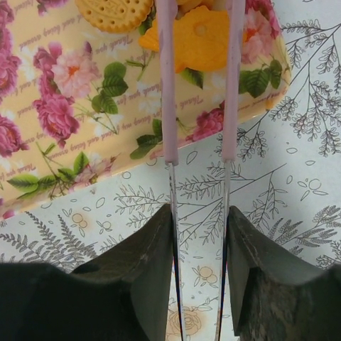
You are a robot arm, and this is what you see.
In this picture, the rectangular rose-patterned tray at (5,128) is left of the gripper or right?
Left.
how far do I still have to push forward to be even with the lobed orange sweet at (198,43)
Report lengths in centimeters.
9.5 centimetres.
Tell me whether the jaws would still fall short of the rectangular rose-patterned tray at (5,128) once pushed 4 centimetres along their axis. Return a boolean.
True
